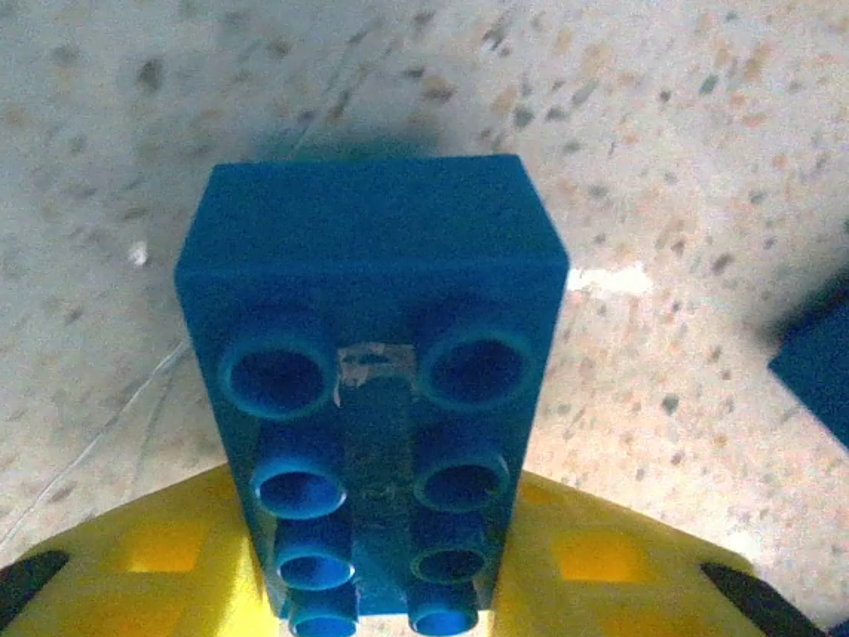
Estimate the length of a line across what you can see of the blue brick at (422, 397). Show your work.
Physical size ≈ 3.3 cm
Edge pixels: (211, 405), (538, 394)
Size in pixels = √((538 - 211)² + (405 - 394)²) = 327 px
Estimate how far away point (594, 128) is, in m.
0.071
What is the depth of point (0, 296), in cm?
7.7
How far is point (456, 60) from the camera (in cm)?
6.5
